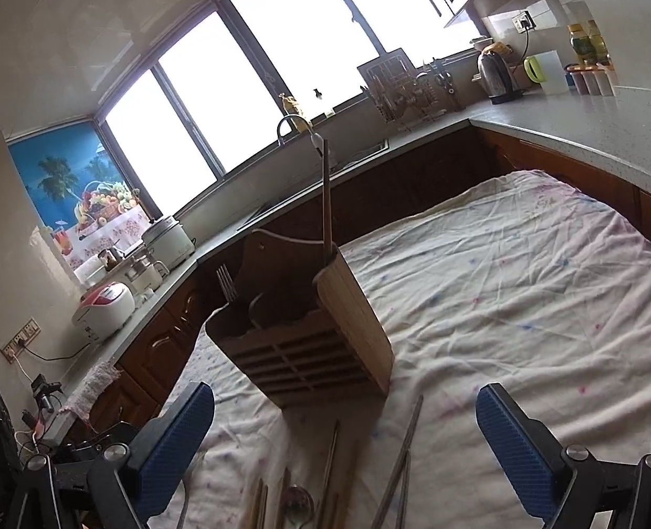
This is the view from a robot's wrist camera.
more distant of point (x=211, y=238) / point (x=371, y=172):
point (x=211, y=238)
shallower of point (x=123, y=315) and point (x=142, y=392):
point (x=142, y=392)
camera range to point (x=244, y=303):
0.35 metres
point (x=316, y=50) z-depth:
1.68 metres
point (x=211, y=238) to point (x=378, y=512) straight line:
2.08 metres
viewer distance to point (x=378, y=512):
0.19 metres
